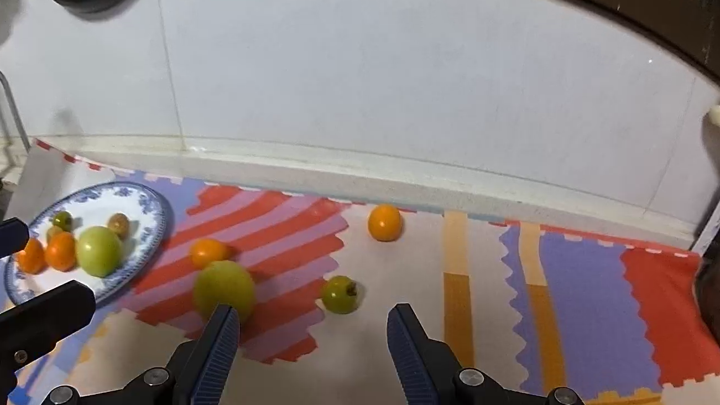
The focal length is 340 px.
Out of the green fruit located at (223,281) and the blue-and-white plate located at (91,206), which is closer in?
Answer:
That would be the green fruit.
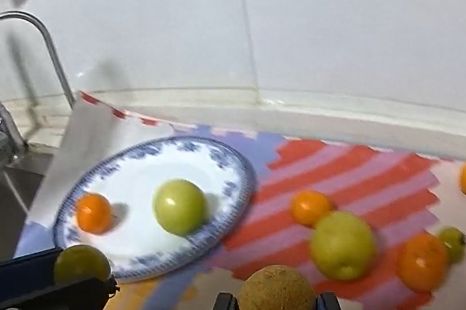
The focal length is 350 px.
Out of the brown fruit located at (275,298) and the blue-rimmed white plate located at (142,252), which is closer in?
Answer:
That would be the brown fruit.
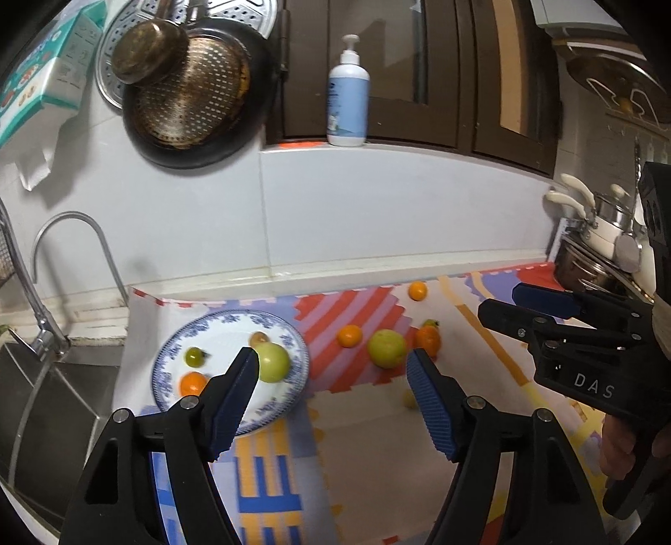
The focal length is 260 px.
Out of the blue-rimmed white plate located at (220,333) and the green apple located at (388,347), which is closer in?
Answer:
That would be the green apple.
